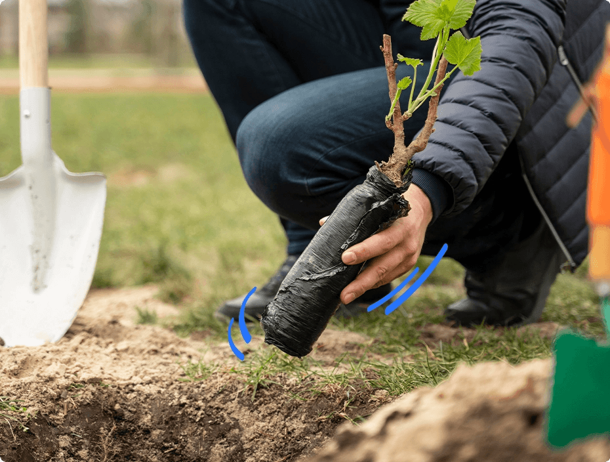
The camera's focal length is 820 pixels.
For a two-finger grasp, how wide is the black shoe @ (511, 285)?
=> 0.102 m.
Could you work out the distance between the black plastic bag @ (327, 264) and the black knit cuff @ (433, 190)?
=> 0.154 m.
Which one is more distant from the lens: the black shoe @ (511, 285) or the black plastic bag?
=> The black shoe.
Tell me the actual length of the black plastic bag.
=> 0.233 m.
